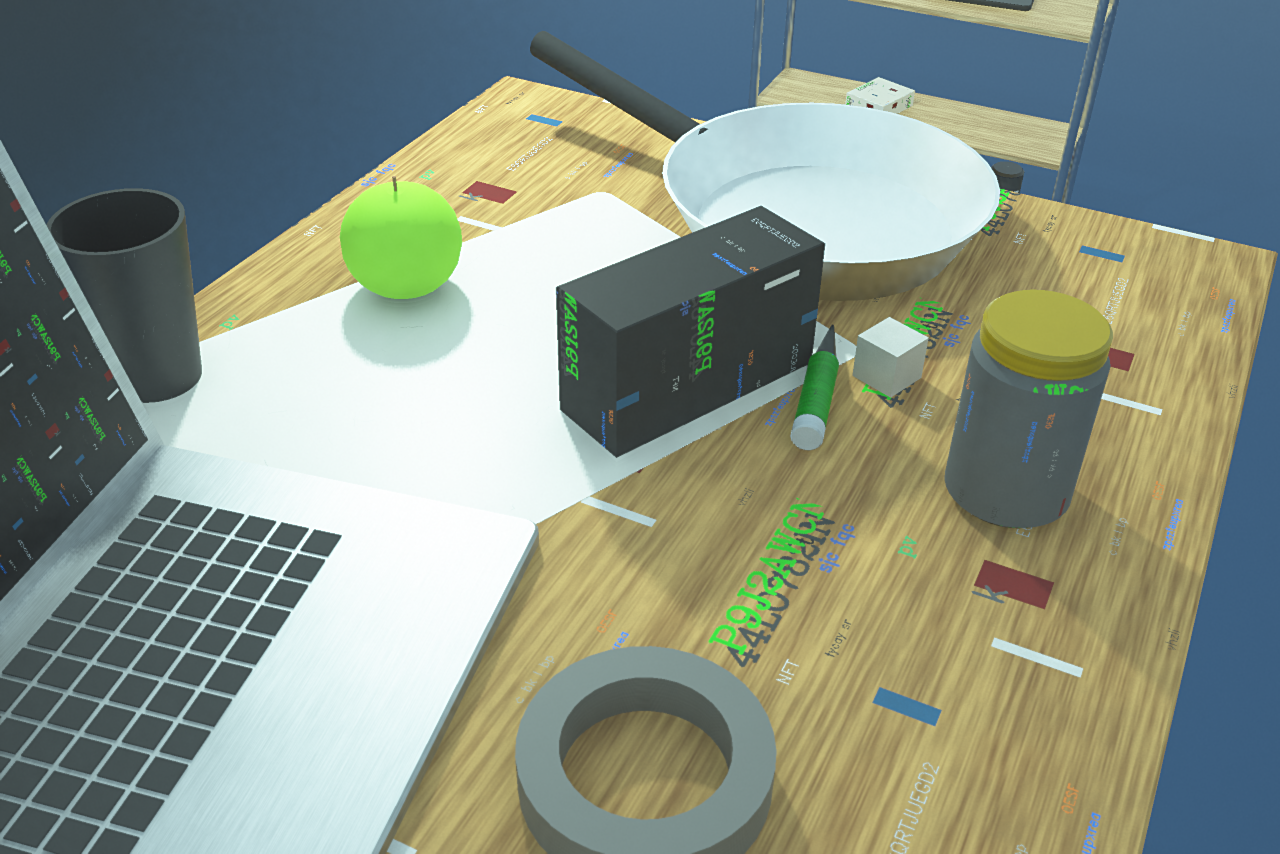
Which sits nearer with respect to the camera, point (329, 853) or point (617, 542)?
point (329, 853)

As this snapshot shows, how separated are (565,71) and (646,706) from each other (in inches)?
23.81

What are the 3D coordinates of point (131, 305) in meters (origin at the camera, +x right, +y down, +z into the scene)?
(-0.289, -0.069, 0.741)

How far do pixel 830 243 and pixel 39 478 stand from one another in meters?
0.547

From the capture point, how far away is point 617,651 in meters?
0.611

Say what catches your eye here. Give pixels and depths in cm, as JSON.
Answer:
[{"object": "box", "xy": [686, 327], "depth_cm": 73.6}, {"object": "cube", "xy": [890, 356], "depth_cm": 79.2}]

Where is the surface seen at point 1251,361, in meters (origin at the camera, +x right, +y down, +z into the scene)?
(0.395, -0.042, 0.843)

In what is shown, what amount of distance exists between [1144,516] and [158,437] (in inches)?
21.87

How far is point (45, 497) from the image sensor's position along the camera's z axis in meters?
0.663

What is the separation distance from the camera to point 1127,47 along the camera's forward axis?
2.865 meters

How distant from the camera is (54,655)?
62.0 centimetres

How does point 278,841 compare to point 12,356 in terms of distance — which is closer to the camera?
point 278,841

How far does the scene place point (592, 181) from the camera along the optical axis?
1.020 meters

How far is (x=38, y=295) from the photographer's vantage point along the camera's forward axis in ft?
2.168

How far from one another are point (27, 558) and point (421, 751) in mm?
234

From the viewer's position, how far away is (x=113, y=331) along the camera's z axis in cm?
75.3

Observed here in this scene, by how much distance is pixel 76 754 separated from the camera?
1.886ft

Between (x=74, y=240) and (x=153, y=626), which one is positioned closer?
(x=153, y=626)
